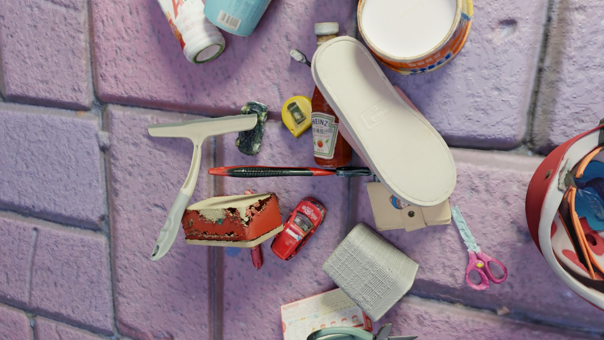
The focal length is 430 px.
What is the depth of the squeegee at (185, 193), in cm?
70.5
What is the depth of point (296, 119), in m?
0.666
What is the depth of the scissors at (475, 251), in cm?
64.2
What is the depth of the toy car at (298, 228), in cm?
71.9
